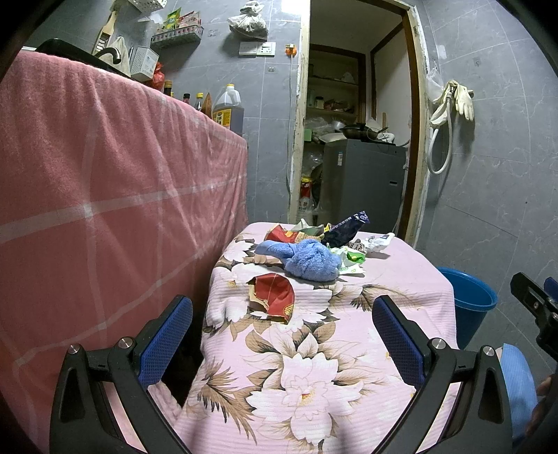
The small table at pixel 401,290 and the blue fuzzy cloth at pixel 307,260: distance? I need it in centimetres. 16.4 cm.
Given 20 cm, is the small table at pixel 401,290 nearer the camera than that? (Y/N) N.
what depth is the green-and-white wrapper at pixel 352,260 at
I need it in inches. 14.2 in.
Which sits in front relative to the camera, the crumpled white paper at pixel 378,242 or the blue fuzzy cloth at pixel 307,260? The blue fuzzy cloth.
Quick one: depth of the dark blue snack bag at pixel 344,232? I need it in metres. 0.395 m.
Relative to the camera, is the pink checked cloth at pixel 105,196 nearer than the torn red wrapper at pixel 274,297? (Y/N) Y.
